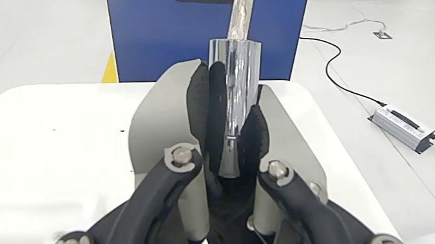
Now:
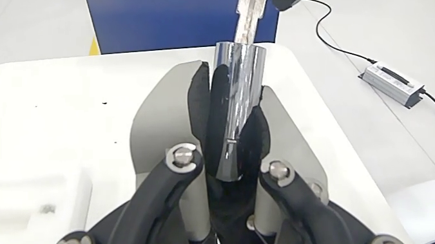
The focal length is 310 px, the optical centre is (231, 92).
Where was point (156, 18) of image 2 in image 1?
[176, 50]
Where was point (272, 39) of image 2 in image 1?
[287, 77]
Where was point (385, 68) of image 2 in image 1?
[394, 111]
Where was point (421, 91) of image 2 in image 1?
[432, 136]
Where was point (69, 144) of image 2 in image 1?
[84, 170]
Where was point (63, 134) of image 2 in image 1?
[79, 159]
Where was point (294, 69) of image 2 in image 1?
[310, 108]
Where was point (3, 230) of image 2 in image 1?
out of view
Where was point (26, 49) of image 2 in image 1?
[41, 72]
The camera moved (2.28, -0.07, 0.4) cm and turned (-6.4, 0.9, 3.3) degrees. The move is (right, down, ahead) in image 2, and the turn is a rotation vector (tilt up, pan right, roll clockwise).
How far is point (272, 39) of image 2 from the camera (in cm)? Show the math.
In image 1: (287, 77)
Lens distortion: small
Corrected for the turn = (287, 77) rotated by (6.4, -0.9, -3.3) degrees = (281, 39)
Parallax in x = 281 - 272 = 9 px, too small to triangulate
Depth by eye ≈ 73.8 cm
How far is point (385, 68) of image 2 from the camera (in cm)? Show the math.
In image 1: (394, 111)
Lens distortion: small
Corrected for the turn = (394, 111) rotated by (6.4, -0.9, -3.3) degrees = (388, 67)
Parallax in x = 388 - 385 = 3 px, too small to triangulate
Depth by eye ≈ 154.4 cm
